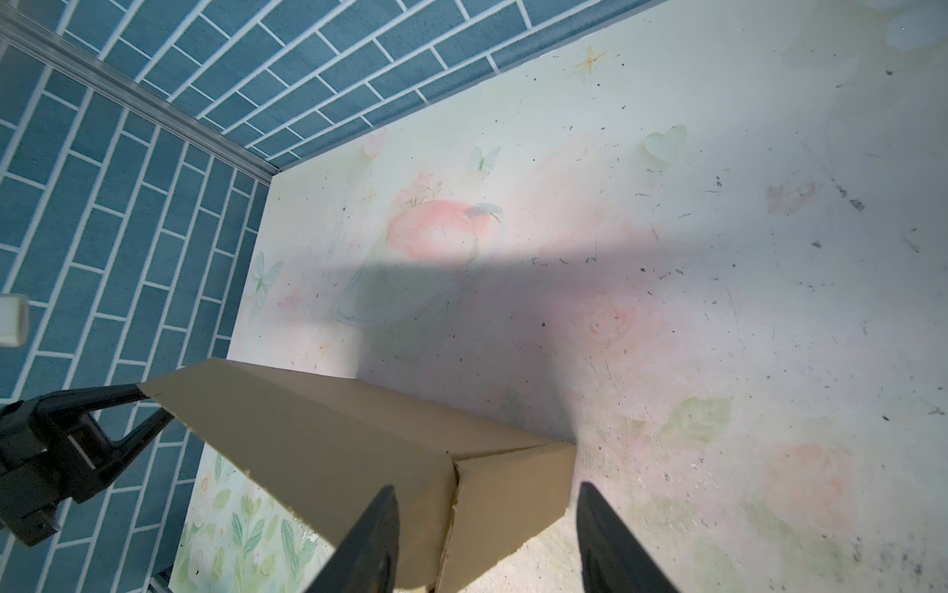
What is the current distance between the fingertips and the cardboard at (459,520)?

5.1 centimetres

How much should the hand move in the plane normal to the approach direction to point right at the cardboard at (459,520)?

left: 0.8 centimetres, down: 4.4 centimetres

